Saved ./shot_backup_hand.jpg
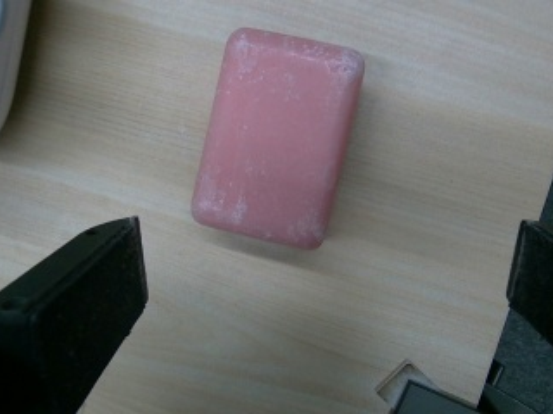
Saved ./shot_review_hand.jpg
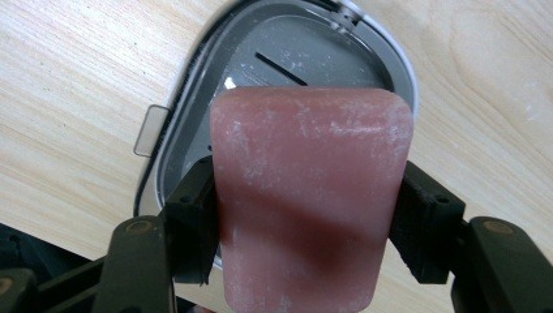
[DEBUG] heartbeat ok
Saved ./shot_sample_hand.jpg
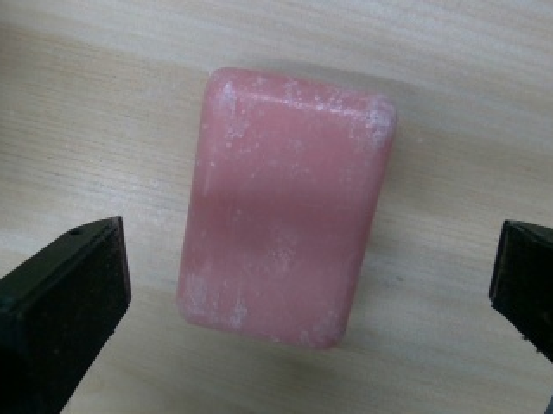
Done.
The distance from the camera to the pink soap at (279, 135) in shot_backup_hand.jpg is 136 mm.
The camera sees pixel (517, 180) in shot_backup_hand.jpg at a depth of 154 mm.
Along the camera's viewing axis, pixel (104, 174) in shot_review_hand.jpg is 179 mm out.
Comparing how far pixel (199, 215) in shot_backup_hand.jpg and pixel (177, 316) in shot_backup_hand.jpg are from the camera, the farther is pixel (177, 316) in shot_backup_hand.jpg.
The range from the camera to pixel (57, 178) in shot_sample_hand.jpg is 136 mm.
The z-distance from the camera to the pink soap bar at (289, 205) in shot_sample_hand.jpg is 101 mm.
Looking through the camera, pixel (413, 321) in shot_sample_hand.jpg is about 138 mm away.
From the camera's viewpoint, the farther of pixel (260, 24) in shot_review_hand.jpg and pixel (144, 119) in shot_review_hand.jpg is pixel (144, 119) in shot_review_hand.jpg.
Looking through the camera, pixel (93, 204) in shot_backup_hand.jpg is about 179 mm away.
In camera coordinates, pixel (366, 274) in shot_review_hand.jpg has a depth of 84 mm.
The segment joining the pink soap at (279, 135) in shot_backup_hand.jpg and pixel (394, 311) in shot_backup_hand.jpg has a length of 93 mm.
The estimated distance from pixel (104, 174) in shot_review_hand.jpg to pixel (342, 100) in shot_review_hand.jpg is 169 mm.
